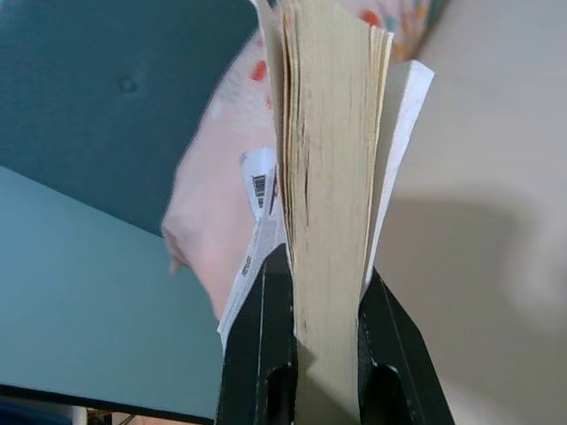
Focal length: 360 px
> Find the distance between the yellowed pages near (330, 177) and the camera. Roughly is fine.
About 7 centimetres from the camera.
> Looking at this photo, what's the depth of pixel (288, 42)? Roughly is fine.
It's roughly 7 centimetres from the lens.
> Give me the depth of pixel (314, 194). Roughly is fine.
It's 7 centimetres away.
> Check: pixel (362, 81) nearer than 20 centimetres to camera? Yes or no?
Yes.
